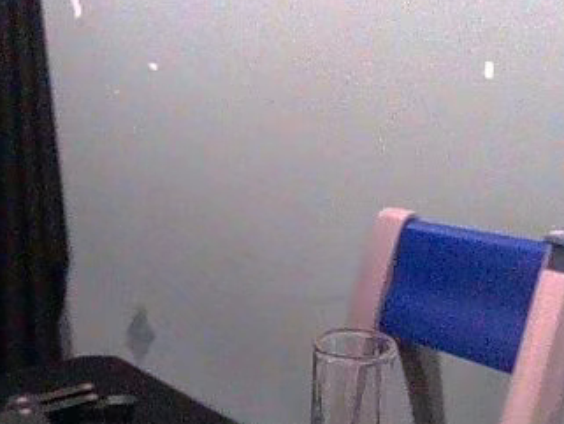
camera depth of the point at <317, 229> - 0.630 m
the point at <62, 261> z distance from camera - 1.028 m
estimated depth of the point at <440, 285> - 0.383 m
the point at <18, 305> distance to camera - 1.004 m
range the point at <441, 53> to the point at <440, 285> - 0.203 m
